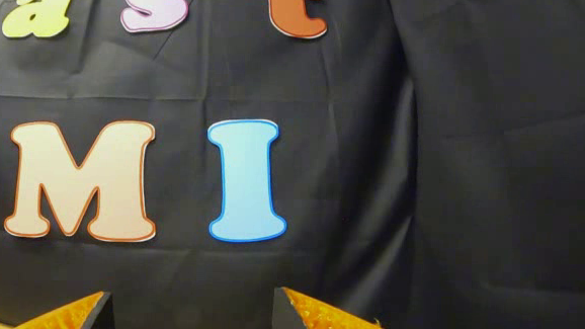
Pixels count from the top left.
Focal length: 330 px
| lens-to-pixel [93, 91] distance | 64.5 cm |
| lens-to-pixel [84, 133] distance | 61.9 cm |
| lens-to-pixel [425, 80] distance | 85.6 cm |
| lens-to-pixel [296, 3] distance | 86.4 cm |
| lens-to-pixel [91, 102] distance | 63.8 cm |
